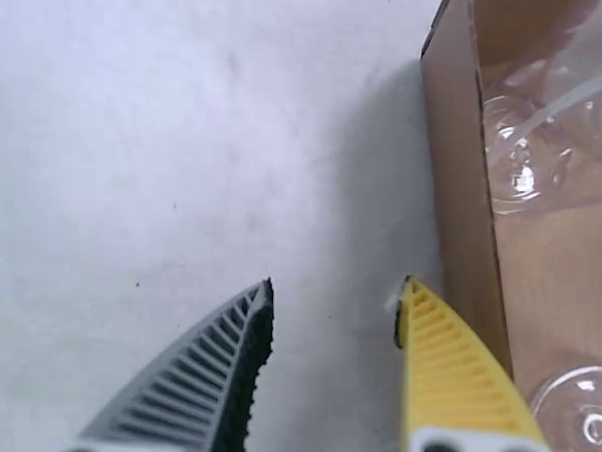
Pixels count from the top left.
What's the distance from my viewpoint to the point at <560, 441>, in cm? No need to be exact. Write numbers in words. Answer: Fifteen centimetres
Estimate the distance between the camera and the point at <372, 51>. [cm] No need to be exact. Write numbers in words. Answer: Sixteen centimetres
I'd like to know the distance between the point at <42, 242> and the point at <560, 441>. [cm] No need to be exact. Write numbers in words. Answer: Eighteen centimetres
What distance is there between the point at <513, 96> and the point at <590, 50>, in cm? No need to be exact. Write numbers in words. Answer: Three centimetres
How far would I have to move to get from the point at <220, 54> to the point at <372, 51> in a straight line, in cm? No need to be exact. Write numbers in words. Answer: Five centimetres
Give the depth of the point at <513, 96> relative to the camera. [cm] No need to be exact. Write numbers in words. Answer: Sixteen centimetres
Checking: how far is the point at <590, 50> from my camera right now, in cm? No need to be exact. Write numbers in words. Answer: Fifteen centimetres
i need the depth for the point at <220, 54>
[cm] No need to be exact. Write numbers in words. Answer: Sixteen centimetres
